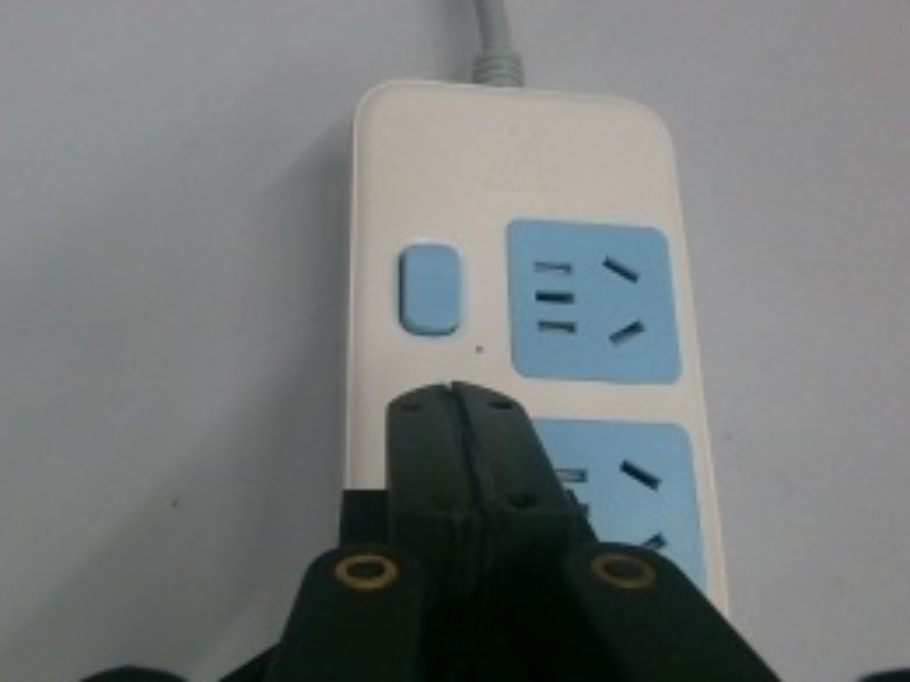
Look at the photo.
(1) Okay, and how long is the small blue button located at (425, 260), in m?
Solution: close to 0.018 metres
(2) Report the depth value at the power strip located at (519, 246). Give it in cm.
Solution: The power strip located at (519, 246) sits about 15.6 centimetres away.
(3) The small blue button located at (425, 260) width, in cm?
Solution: 1.2 centimetres
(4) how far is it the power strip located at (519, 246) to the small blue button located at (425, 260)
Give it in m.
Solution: The distance is about 0.021 metres.
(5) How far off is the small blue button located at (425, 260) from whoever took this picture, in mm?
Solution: Somewhere near 151 millimetres.
